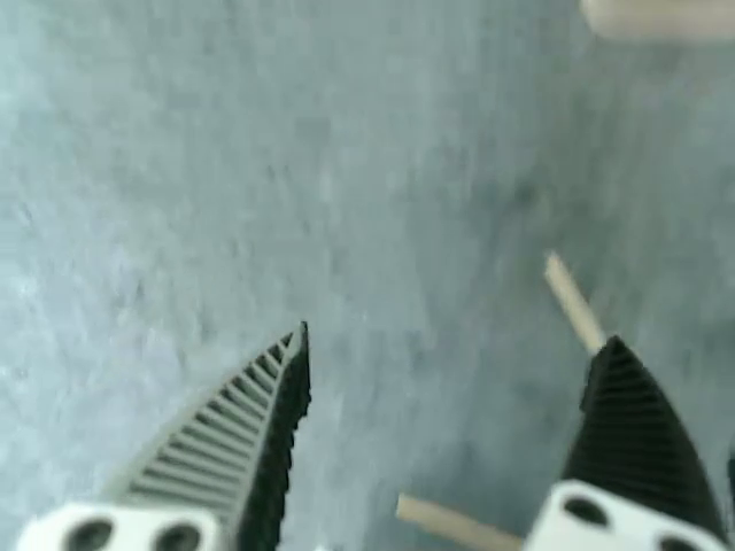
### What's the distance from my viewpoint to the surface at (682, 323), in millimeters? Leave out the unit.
240

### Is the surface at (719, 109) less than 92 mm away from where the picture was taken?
no

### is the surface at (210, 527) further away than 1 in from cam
yes

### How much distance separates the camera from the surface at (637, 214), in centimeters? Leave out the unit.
23.6

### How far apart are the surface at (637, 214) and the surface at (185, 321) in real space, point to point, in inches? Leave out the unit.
8.4

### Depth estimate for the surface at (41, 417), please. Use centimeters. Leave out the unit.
25.1

